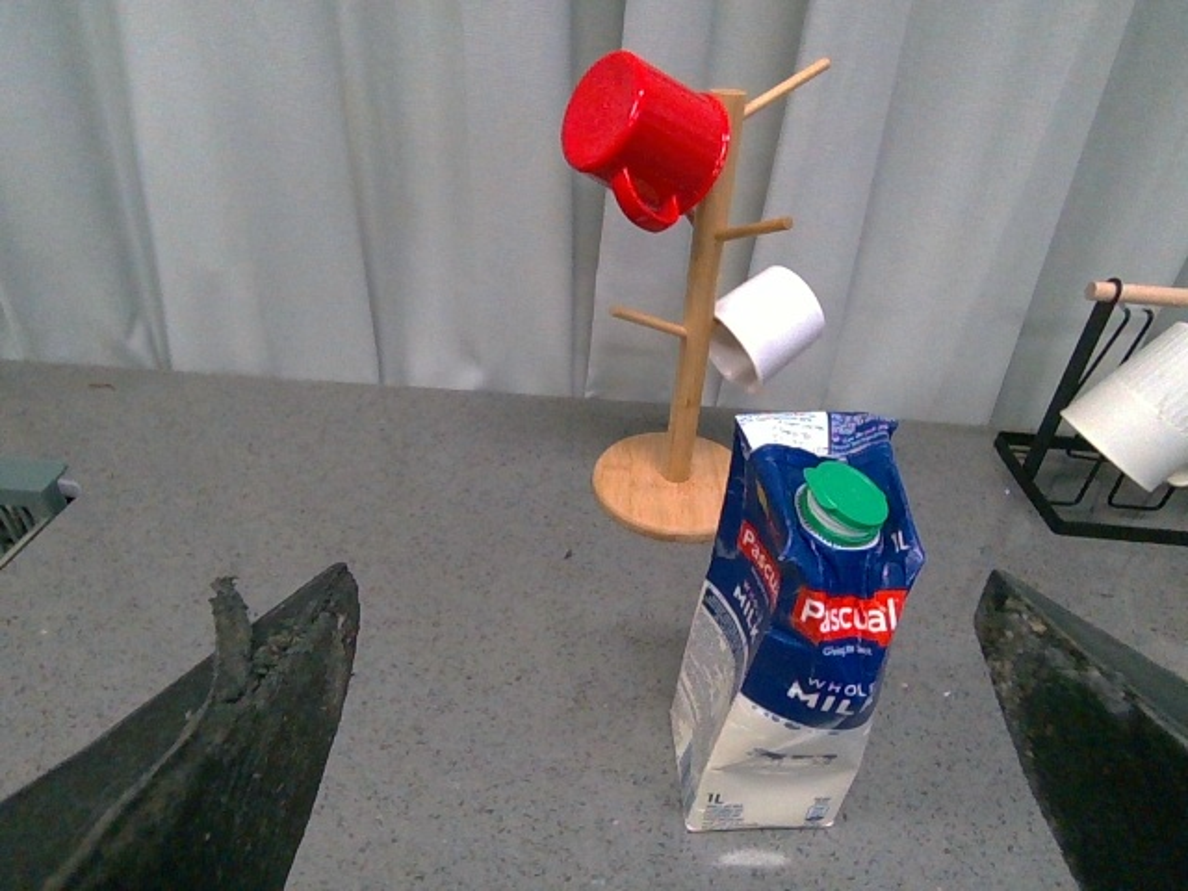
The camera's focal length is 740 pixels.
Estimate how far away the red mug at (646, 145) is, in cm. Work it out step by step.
True size ≈ 9.2 cm
Opposite edges: (568, 105), (713, 180)
Size in the image = √((713 − 568)² + (180 − 105)²) = 163 px
Distance from the camera = focal length × true size / size in the image = 740 × 9.2 / 163 = 41.8 cm
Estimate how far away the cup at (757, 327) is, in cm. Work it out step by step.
True size ≈ 8.6 cm
Opposite edges: (715, 364), (807, 285)
Size in the image = √((807 − 715)² + (364 − 285)²) = 121 px
Distance from the camera = focal length × true size / size in the image = 740 × 8.6 / 121 = 52.6 cm
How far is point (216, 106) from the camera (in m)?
0.583
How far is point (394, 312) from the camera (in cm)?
68.1
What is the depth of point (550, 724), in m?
0.406
